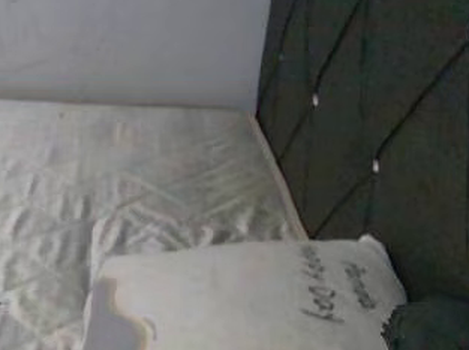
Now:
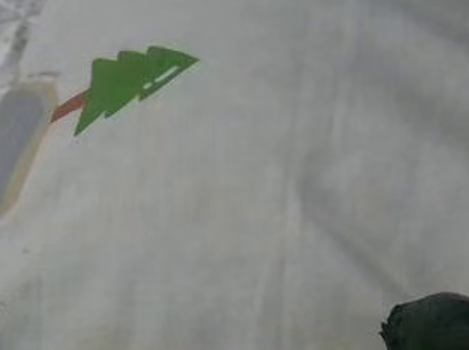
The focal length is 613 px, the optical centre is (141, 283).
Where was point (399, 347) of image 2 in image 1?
on the gripper
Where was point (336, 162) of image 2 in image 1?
out of view
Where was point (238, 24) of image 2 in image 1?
out of view
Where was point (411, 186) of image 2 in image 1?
out of view
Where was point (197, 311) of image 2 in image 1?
out of view
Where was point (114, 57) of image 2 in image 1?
out of view
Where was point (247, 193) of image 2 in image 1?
out of view
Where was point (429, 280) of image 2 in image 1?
out of view
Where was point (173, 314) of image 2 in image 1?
out of view
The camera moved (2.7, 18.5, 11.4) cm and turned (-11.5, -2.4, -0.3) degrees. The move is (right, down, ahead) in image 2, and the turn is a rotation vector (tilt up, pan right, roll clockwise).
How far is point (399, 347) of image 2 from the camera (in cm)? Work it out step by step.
Match in image 1: it moves with the camera, so can't triangulate
Estimated depth ≈ 10.1 cm
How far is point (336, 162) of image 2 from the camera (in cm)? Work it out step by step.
Match in image 1: out of view, so can't triangulate
Estimated depth ≈ 17.8 cm
